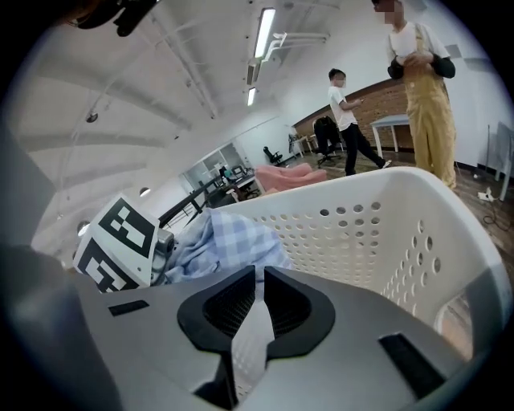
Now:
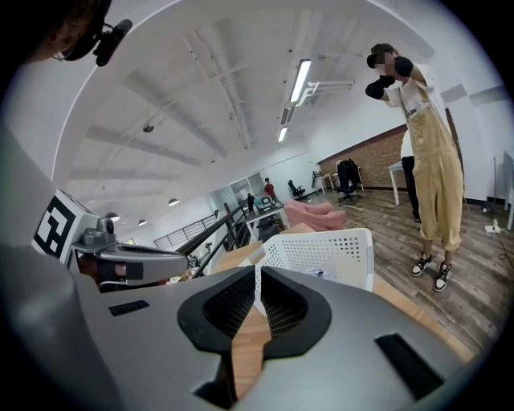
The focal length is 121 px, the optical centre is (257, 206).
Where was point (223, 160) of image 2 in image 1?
[189, 135]
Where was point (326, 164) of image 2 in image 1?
[302, 126]
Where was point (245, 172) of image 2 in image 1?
[216, 144]
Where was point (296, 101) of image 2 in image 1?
[262, 56]
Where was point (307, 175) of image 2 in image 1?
[283, 139]
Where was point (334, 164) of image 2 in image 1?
[311, 125]
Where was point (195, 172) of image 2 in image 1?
[161, 154]
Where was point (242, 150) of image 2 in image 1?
[208, 120]
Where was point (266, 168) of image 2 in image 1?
[238, 136]
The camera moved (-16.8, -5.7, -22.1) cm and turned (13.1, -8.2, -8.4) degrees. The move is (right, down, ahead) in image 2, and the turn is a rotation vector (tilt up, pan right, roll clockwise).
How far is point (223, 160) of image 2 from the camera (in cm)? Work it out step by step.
In image 1: (189, 135)
Lens distortion: too large to triangulate
Depth ≈ 546.0 cm
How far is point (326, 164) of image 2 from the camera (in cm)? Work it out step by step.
In image 1: (302, 126)
Lens distortion: too large to triangulate
Depth ≈ 461.5 cm
